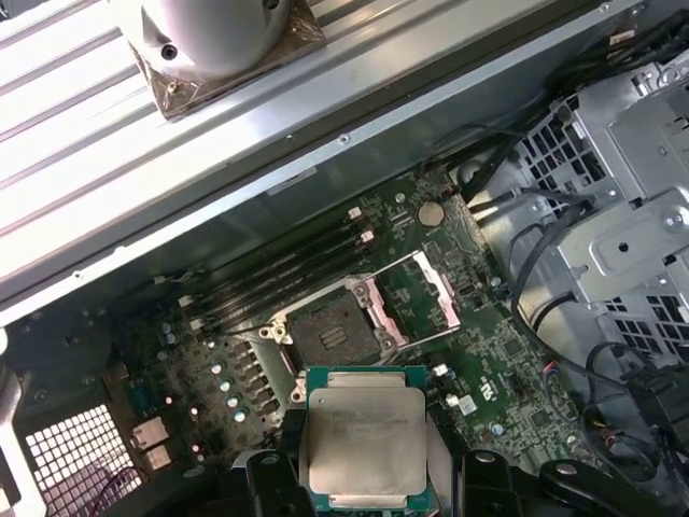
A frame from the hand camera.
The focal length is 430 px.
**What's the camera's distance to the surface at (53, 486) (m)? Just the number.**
0.229

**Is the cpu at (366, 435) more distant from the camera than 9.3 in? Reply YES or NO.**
NO

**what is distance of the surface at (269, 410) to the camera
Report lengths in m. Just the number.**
0.328

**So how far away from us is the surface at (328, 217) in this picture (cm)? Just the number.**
34.3

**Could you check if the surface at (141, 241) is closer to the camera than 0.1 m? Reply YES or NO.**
NO

